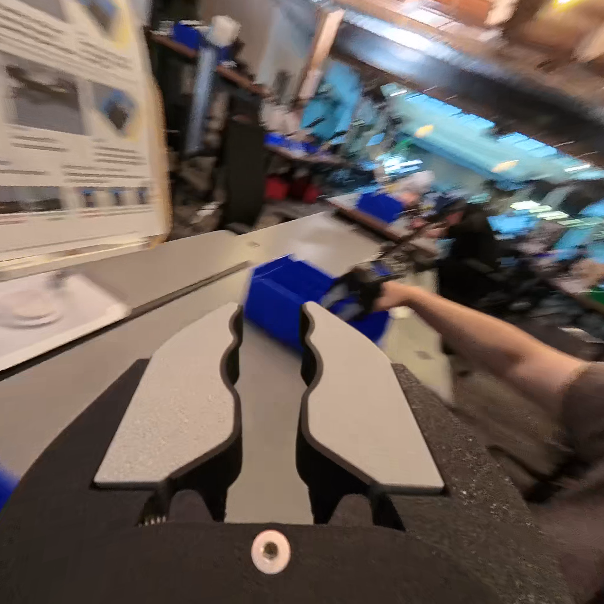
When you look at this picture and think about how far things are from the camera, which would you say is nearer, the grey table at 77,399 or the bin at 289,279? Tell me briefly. the grey table
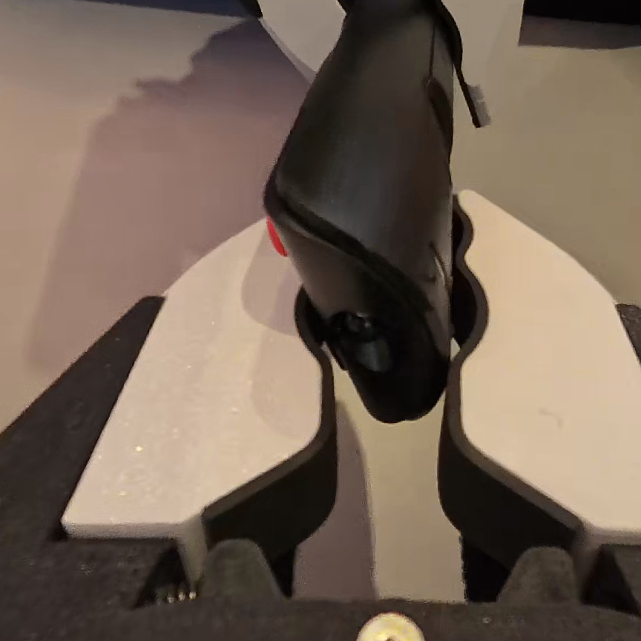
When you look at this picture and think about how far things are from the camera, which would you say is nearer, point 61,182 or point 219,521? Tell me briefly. point 219,521
